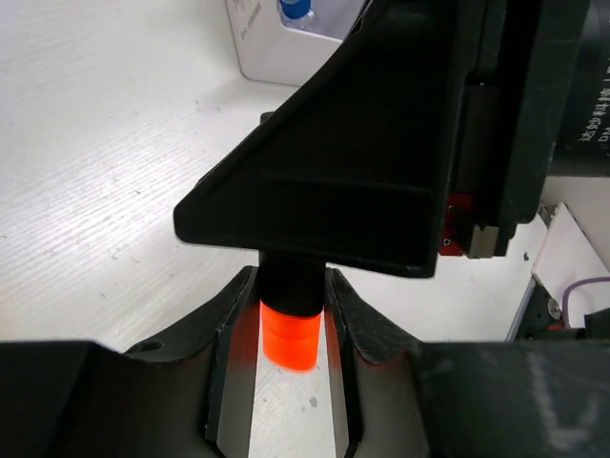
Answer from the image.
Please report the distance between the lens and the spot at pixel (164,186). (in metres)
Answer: 0.274 m
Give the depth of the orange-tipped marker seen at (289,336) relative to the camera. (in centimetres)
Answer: 14.2 cm
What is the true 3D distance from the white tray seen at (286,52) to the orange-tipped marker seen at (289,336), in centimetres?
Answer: 25.9 cm
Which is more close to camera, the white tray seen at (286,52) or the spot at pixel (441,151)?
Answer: The spot at pixel (441,151)
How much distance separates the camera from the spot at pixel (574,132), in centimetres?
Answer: 9.9 cm
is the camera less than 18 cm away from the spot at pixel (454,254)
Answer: Yes
